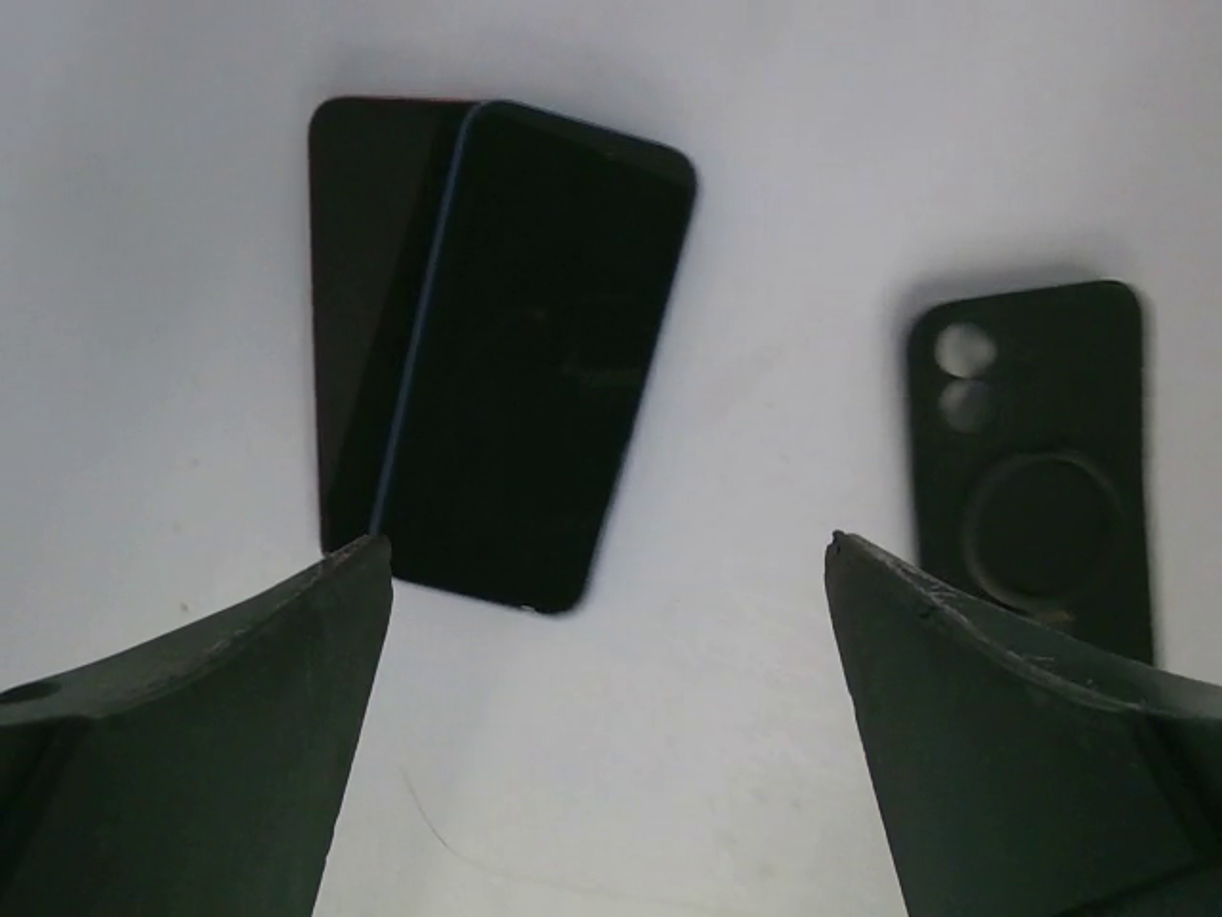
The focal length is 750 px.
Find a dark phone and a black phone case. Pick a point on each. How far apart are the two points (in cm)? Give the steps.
Dark phone: at (506, 354), depth: about 23.3 cm
Black phone case: at (1041, 469), depth: about 23.8 cm
Difference in the image plane: about 17.5 cm
Depth difference = 23.8 - 23.3 = 0.5 cm
Total distance = sqrt(difference in the image plane^2 + depth difference^2) = sqrt(17.5^2 + 0.5^2) = 17.5 cm
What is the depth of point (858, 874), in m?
0.26
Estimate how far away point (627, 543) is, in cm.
24.9
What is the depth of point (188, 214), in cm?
23.2
